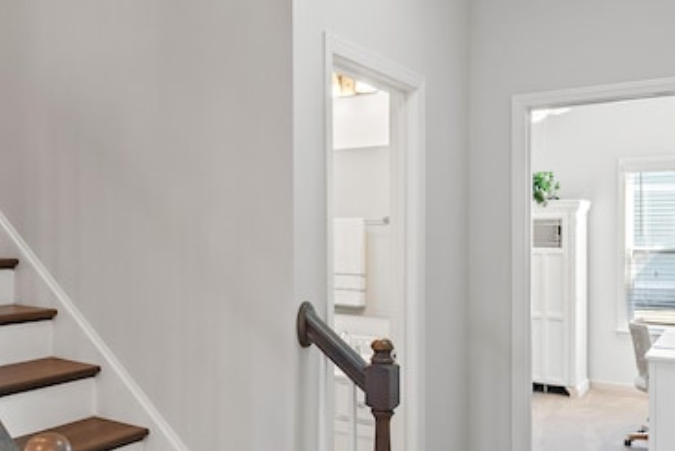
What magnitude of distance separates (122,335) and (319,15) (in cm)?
134

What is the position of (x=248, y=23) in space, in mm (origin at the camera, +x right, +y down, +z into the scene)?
(-292, -658, 2265)

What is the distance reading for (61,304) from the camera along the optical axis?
8.71 feet

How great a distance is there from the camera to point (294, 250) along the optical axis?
219 cm

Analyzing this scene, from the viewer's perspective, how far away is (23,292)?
2761 mm

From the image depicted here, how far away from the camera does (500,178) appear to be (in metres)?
3.54

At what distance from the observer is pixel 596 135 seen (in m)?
7.03

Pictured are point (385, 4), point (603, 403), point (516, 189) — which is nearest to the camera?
point (385, 4)

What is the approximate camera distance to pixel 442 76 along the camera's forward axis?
10.9 ft

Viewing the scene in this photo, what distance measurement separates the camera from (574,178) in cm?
712

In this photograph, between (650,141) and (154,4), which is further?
(650,141)

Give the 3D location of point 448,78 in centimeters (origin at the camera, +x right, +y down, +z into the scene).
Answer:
(51, -69, 338)

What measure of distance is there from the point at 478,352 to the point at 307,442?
153 centimetres

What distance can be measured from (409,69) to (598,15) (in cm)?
102

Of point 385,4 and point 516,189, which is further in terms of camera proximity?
point 516,189

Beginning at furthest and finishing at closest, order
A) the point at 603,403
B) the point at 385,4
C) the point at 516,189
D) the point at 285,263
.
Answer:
the point at 603,403, the point at 516,189, the point at 385,4, the point at 285,263

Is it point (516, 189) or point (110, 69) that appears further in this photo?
point (516, 189)

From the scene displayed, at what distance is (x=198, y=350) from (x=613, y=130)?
18.6 feet

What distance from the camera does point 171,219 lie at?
242 centimetres

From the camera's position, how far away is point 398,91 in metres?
3.05

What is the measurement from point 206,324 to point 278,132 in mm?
703

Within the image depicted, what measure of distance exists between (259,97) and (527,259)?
6.01 ft

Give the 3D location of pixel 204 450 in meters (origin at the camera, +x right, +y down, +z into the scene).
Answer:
(-0.46, 0.78, 2.36)
